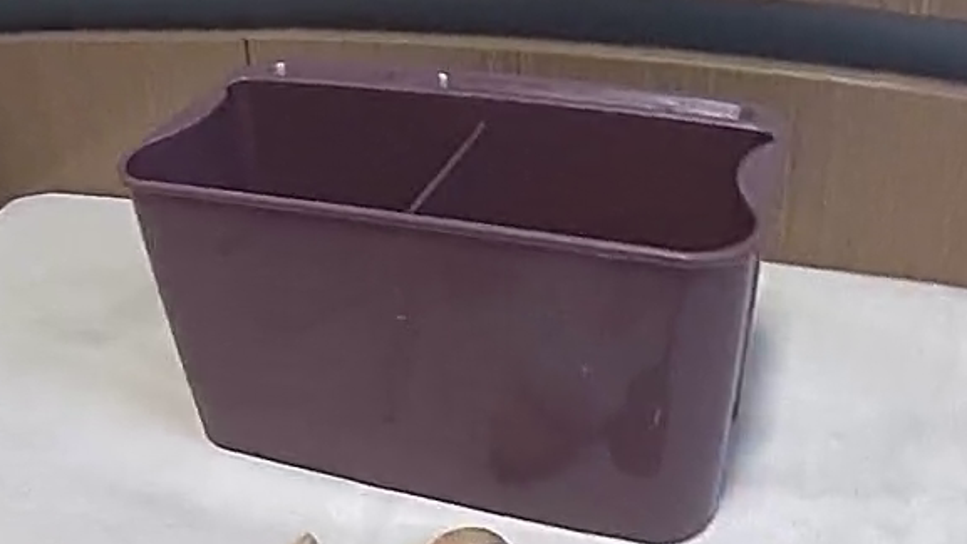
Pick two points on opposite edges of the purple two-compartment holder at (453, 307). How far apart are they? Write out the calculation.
Physical size ≈ 13.0 cm
Edge pixels: (409, 492), (457, 81)
Size in pixels = √((457 − 409)² + (492 − 81)²) = 414 px
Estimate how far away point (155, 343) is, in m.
0.391
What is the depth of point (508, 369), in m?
0.278
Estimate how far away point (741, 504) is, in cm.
31.6
